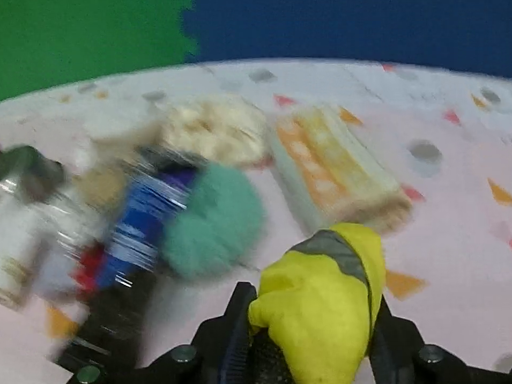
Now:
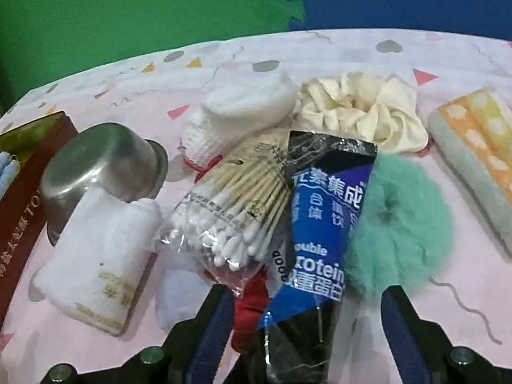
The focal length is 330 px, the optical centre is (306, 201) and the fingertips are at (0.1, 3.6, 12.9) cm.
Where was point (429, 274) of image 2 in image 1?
[230, 256]
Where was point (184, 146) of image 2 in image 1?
[73, 163]
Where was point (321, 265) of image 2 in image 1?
[137, 243]
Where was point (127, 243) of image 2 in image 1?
[23, 235]
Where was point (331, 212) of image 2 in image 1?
[153, 207]
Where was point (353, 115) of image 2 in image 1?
[199, 135]
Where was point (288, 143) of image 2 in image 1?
[136, 158]
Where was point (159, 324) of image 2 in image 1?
[41, 295]
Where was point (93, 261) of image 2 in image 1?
out of view
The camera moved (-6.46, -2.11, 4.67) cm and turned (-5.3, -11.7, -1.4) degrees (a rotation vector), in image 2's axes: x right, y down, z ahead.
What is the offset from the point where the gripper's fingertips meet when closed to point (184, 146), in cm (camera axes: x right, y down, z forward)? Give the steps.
Match in image 1: (73, 163)
Lens distortion: too large to triangulate
Depth ~ 22.0 cm
Right of the camera ~ -8.6 cm
Down from the camera ~ -3.9 cm
From the fingertips = (right, down, depth) - fingertips = (-8.6, -3.9, 22.0) - (0.1, 3.6, 12.9) = (-8.7, -7.5, 9.1) cm
Between the fingers? no
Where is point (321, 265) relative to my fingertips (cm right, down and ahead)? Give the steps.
Match in image 1: (137, 243)
Lens distortion: too large to triangulate
Depth ~ 12.9 cm
Right of the camera = (x - centre x) * depth / focal length = (321 - 306) * 12.9 / 330 = 0.6 cm
Down from the camera = (y - centre y) * depth / focal length = (265 - 201) * 12.9 / 330 = 2.5 cm
From the fingertips = (right, down, depth) - fingertips = (0.6, 2.5, 12.9) - (0.1, 3.6, 12.9) = (0.5, -1.1, 0.0) cm
Between the fingers? maybe
